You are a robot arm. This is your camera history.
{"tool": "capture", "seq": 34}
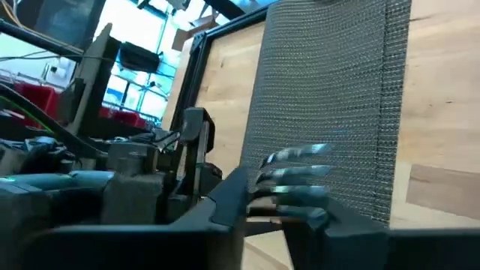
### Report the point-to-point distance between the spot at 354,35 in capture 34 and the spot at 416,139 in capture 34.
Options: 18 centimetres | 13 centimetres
18 centimetres

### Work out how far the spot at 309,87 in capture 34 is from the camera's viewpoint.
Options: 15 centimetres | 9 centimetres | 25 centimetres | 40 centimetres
40 centimetres

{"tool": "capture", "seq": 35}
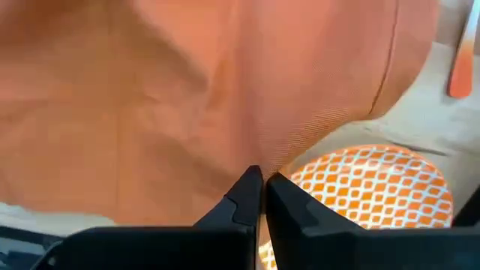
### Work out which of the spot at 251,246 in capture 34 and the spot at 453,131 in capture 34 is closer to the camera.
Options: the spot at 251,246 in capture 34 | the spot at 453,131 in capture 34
the spot at 453,131 in capture 34

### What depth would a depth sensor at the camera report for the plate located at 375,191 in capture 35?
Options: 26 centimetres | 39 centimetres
26 centimetres

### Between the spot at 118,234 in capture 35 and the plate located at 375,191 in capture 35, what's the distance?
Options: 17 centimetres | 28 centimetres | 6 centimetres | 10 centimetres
28 centimetres

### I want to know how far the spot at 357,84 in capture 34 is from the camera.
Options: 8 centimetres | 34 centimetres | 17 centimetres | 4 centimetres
34 centimetres

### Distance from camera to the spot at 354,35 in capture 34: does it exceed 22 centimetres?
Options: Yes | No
Yes

